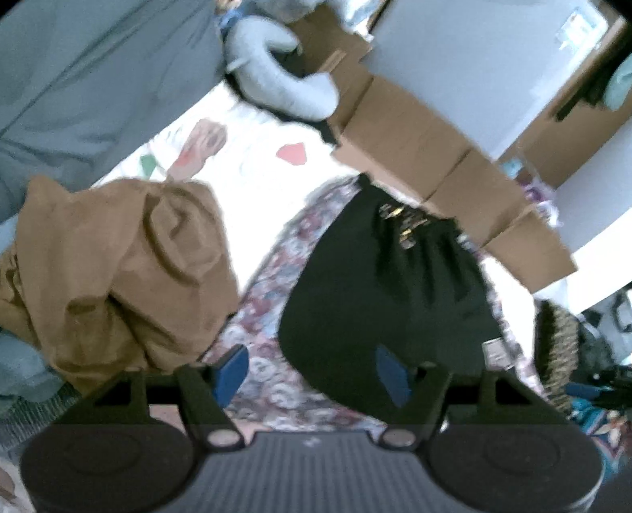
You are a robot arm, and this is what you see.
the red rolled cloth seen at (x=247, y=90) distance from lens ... Not in frame
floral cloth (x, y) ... (x=267, y=302)
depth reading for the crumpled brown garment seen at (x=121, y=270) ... 259 millimeters
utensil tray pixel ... Utensil tray not visible
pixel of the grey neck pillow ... (x=275, y=77)
